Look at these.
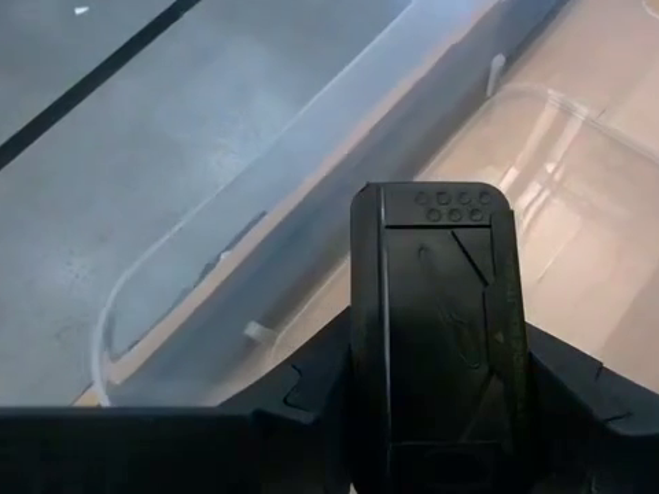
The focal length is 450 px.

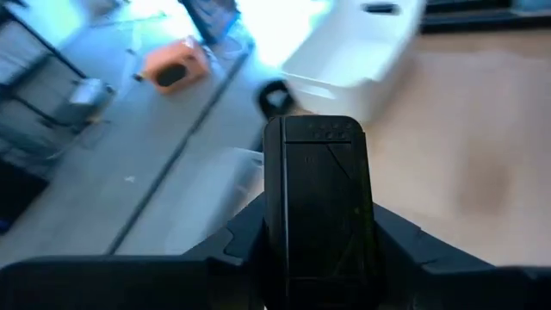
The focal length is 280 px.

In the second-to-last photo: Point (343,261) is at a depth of 6.8 inches.
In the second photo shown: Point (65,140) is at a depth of 95.8 inches.
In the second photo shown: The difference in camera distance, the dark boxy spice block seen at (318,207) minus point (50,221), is -69.8 inches.
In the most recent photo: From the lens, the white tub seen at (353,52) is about 19.0 inches away.
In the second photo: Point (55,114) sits 99.4 inches from the camera.
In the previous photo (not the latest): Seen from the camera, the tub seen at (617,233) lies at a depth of 6.3 inches.
